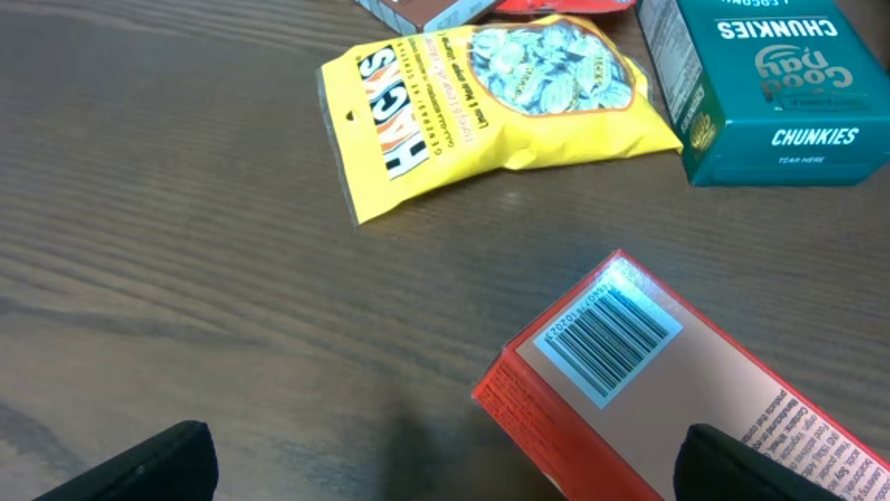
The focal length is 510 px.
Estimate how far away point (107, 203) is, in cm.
24.5
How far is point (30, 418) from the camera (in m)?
0.191
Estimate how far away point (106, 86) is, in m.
0.291
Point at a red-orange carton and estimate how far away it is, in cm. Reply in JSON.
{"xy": [620, 371], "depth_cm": 15.4}
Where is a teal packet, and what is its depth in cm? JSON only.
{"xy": [794, 117], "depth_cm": 21.0}
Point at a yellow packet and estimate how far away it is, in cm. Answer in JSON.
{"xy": [462, 101], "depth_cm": 23.8}
